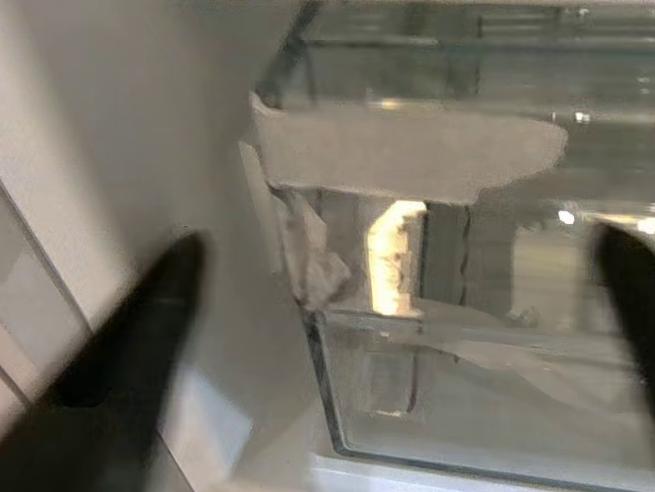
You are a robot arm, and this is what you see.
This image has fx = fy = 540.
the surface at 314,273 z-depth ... 12.2 cm
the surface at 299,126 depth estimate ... 9.6 cm
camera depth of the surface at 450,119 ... 9.1 cm
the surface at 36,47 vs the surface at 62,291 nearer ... the surface at 36,47
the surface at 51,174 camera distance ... 10.3 cm
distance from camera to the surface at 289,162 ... 10.0 cm
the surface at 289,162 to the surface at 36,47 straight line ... 4.4 cm
